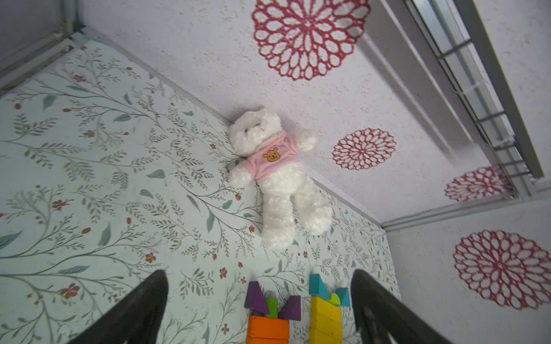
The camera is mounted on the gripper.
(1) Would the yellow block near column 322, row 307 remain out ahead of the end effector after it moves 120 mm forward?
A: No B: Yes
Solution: B
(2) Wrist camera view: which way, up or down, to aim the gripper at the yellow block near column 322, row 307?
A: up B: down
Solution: B
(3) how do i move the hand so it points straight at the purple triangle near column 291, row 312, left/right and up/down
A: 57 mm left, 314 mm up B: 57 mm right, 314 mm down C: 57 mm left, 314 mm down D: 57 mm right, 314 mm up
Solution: B
